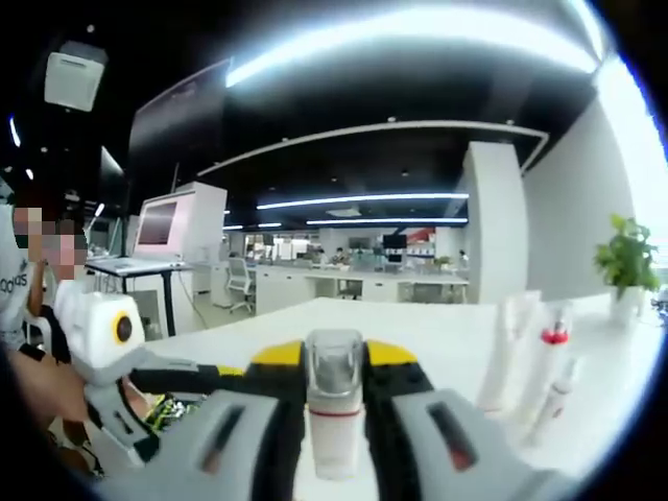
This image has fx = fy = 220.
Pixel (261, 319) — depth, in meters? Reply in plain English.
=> In camera coordinates, pixel (261, 319) has a depth of 0.688 meters.
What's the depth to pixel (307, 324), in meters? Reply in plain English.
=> Seen from the camera, pixel (307, 324) lies at a depth of 0.675 meters.
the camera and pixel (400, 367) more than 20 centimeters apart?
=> no
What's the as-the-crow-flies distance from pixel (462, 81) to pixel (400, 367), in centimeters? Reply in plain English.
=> Straight-line distance, pixel (462, 81) to pixel (400, 367): 264.0 centimeters.
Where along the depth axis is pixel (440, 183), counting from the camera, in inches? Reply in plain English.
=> Pixel (440, 183) has a depth from the camera of 151.1 inches.
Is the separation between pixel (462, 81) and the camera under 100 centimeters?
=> no
